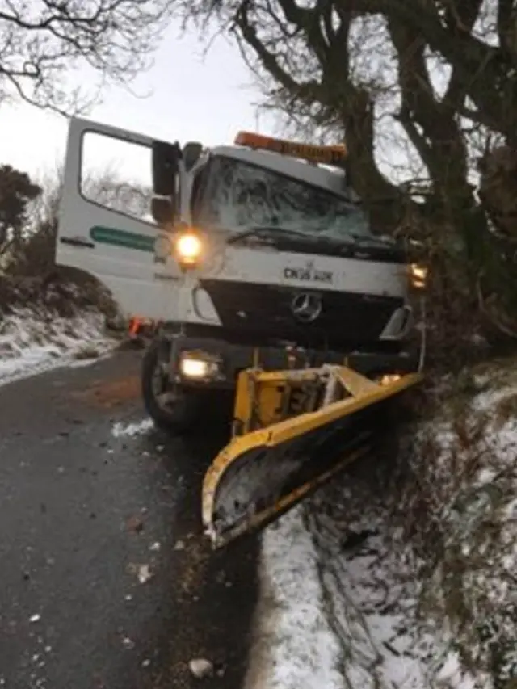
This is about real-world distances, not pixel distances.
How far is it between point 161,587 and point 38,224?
60.3ft

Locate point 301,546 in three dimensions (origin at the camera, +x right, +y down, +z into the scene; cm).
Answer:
(26, 121, 497)

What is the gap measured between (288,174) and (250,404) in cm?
256

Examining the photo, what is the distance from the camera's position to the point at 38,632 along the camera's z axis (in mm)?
3994

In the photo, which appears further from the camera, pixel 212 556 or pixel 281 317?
pixel 281 317

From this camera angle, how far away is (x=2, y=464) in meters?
6.81

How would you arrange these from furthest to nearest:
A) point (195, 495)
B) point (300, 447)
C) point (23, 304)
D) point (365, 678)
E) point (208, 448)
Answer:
1. point (23, 304)
2. point (208, 448)
3. point (195, 495)
4. point (300, 447)
5. point (365, 678)

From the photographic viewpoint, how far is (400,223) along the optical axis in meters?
6.83

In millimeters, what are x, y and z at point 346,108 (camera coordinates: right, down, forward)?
(919, -2472, 8695)

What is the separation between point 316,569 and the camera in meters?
4.66

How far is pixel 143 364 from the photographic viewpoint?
7.88 metres

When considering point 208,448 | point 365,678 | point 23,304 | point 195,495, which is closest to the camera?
point 365,678

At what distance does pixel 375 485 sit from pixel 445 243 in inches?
71.3

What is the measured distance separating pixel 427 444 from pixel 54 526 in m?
2.47

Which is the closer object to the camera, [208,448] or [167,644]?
[167,644]

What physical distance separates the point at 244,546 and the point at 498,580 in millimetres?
1890

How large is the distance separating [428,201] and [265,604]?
12.2 ft

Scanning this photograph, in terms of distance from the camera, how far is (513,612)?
3.37 m

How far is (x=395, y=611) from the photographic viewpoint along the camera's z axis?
171 inches

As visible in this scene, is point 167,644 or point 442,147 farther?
point 442,147

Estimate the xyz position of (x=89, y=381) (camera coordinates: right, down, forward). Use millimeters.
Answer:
(-2406, 528, 11797)

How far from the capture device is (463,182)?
20.6ft

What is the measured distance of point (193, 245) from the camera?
6.36 meters
